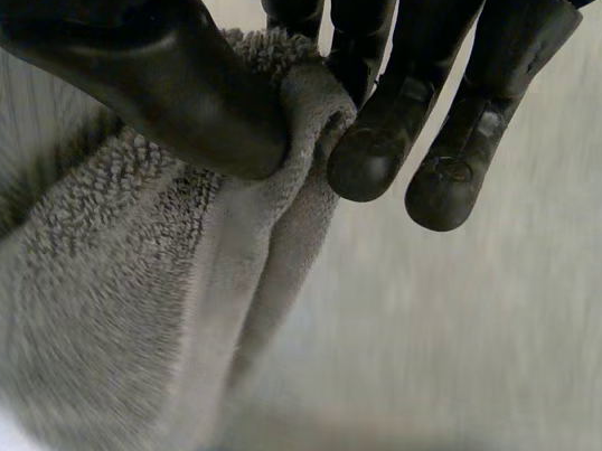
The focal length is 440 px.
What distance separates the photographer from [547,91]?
0.485m

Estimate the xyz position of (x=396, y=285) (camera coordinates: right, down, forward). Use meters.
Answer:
(0.109, 0.069, 0.501)

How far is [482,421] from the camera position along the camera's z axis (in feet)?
1.763

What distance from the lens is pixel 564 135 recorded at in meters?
0.493

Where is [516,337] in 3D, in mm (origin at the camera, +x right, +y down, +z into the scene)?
(259, 134, 524)

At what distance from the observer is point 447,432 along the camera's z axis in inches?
21.15

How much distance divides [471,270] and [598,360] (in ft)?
0.672

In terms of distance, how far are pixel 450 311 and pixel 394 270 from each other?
87 millimetres

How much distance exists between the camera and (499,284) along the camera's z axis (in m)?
0.515

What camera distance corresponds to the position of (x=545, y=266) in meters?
0.515

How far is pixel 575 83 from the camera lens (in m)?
0.485

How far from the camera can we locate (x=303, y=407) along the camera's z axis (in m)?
0.520

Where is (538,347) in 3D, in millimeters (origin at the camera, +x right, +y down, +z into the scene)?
(288, 148, 528)

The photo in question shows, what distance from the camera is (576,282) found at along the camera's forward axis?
0.520m

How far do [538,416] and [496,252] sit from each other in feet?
0.726

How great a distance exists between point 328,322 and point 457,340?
15.6 centimetres

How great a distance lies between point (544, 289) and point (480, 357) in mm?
111

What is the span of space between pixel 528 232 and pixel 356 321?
22.5 cm
